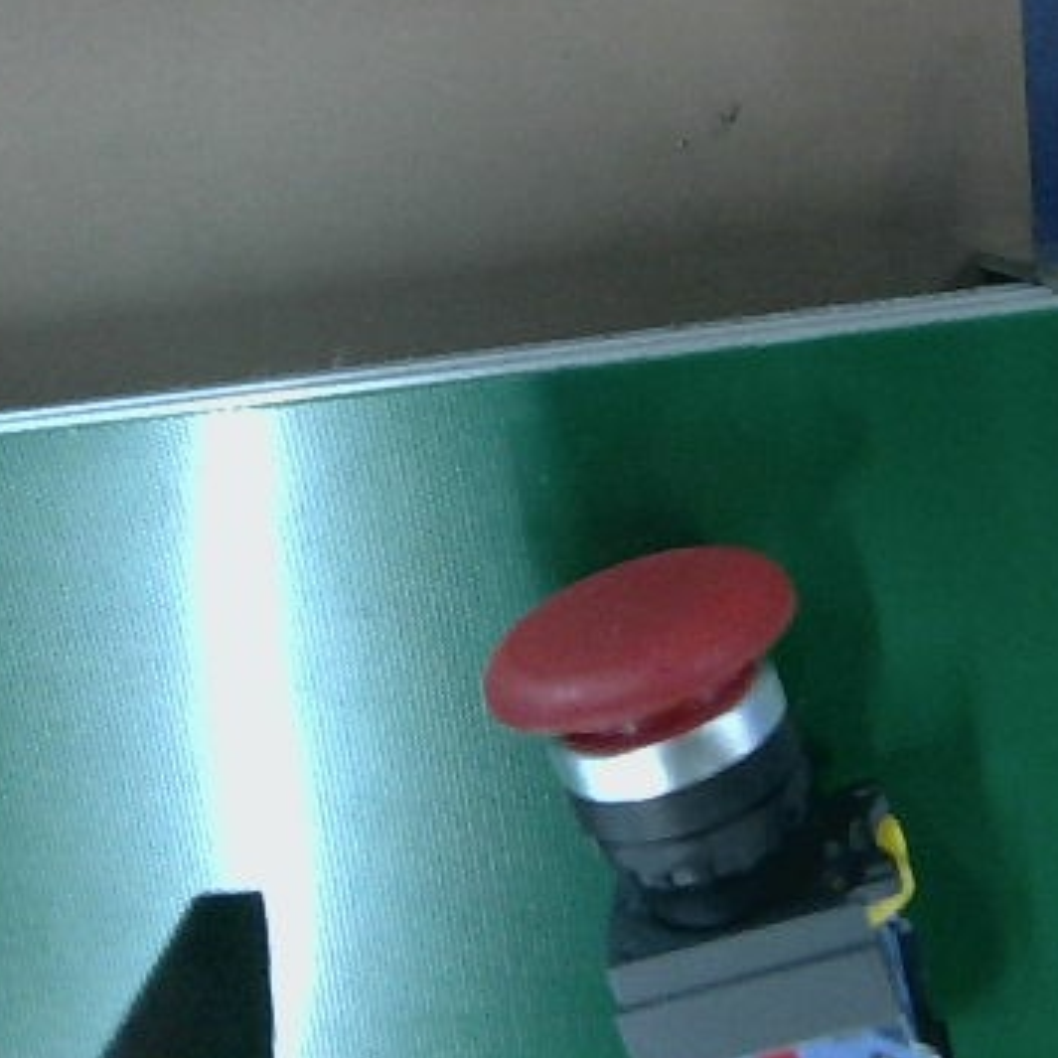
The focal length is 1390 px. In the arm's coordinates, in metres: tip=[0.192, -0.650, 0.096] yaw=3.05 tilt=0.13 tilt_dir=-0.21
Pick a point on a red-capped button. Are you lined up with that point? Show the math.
Red-capped button: pixel (651, 639)
Spot straight below the gripper: (686, 892)
Gap right in the image ~ -0.004 m
Gap up in the image ~ 0.032 m
Image right, in the arm's axes = (cos(yaw), sin(yaw)) = (cos(3.05), sin(3.05)) = (-0.996, 0.091)
Image up, in the arm's axes = (-sin(yaw), cos(yaw)) = (-0.091, -0.996)
Move = gap right * image right + gap up * image up = -0.004 * (-0.996, 0.091) + 0.032 * (-0.091, -0.996) = (0.001, -0.032) m
New position = tip + move = (0.192, -0.650) + (0.001, -0.032) = (0.193, -0.682) m
Length of the move = sqrt(0.001**2 + (-0.032)**2) = 0.032 m
Lined up (within 0.02 m)? 0.032 >= 0.02, so no
